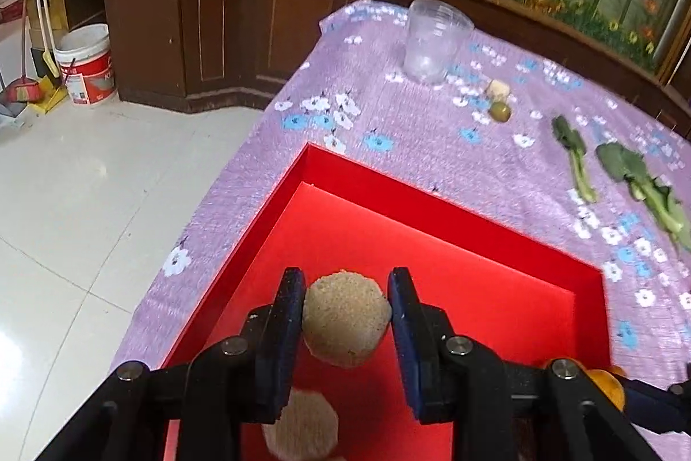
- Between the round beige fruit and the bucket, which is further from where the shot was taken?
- the bucket
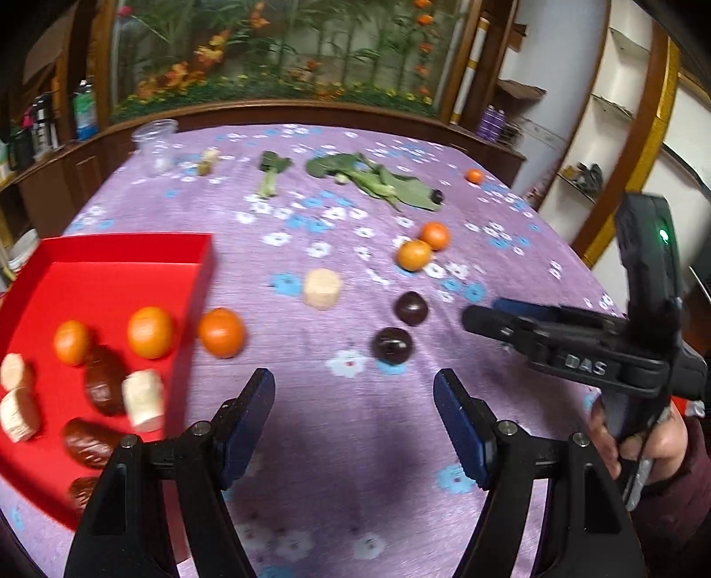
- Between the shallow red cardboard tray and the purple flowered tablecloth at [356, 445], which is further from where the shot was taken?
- the shallow red cardboard tray
